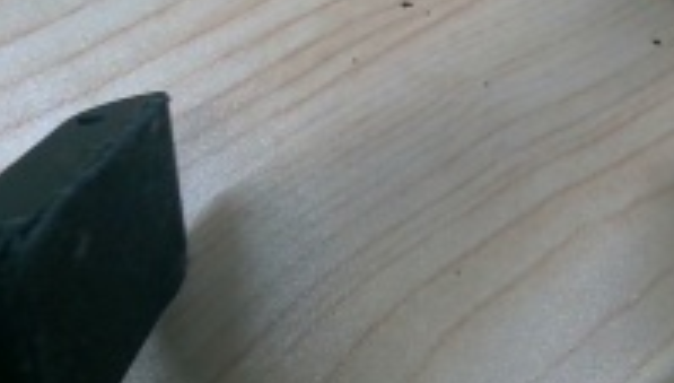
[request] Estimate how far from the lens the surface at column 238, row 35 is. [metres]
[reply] 0.115m
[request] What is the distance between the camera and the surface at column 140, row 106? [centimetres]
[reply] 8.7cm
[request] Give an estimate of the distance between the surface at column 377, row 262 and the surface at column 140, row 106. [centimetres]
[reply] 3.6cm
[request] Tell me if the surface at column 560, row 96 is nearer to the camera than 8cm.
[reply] no
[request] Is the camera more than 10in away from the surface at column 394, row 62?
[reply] no
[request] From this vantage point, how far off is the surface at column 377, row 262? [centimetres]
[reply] 9.9cm
